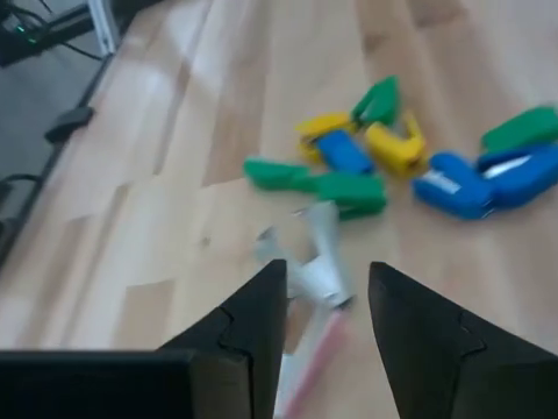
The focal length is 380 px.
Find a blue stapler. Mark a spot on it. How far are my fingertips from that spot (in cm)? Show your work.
Where the fingertips would meet: pixel (330, 275), depth ≈ 10.9 cm
Blue stapler: pixel (451, 186), depth ≈ 19.2 cm
Ahead = object depth - fingertip depth = 19.2 - 10.9 = 8.3 cm
Right of the fingertips ≈ 7.0 cm
Down from the fingertips ≈ -3.1 cm
Distance = √(ahead² + right² + down²) = √(8.3² + 7.0² + (-3.1)²) = 11.3 cm
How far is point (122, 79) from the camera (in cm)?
44.6
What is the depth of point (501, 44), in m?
0.259
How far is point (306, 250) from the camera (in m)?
0.218
